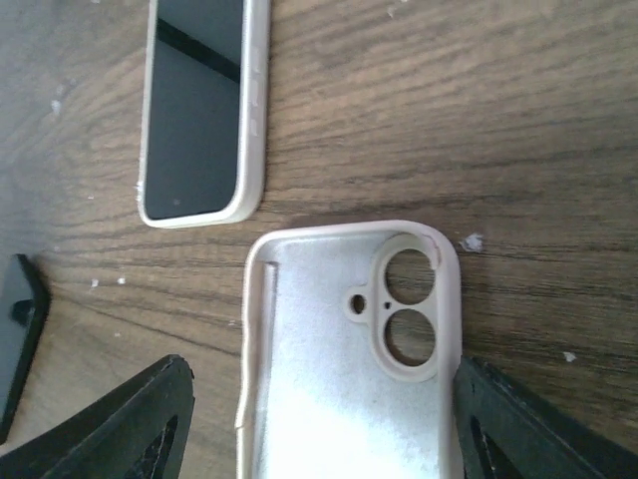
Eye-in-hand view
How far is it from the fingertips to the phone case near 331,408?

approx. 4.1 cm

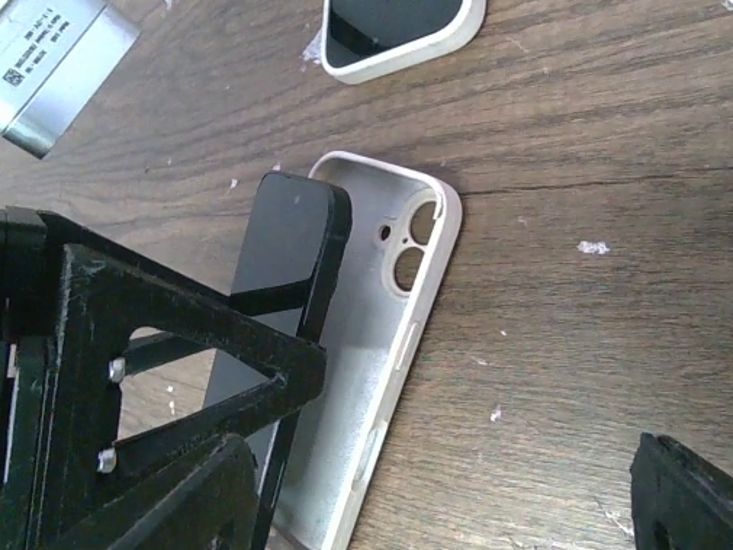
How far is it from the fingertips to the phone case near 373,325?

approx. 12.2 cm

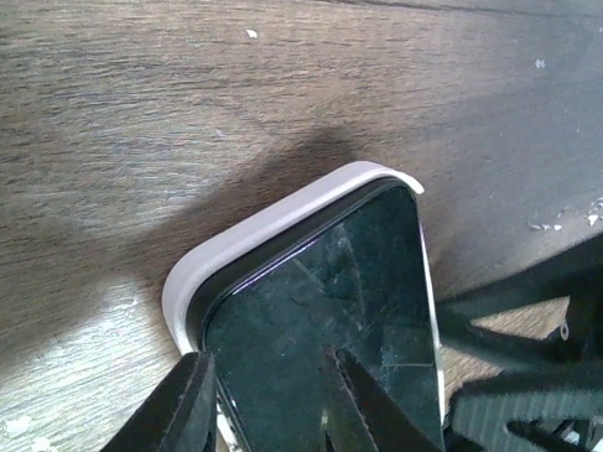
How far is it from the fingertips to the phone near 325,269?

approx. 3.5 cm

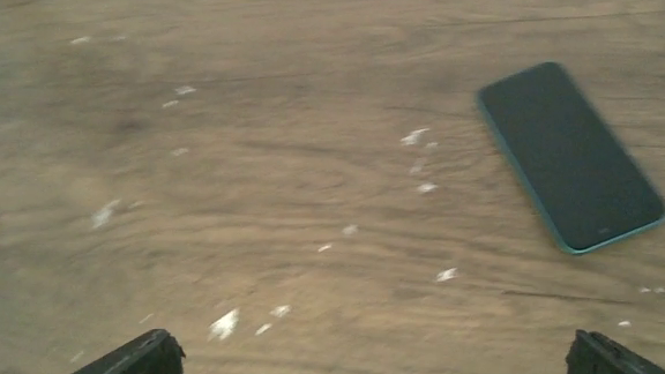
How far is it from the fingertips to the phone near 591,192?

approx. 24.8 cm

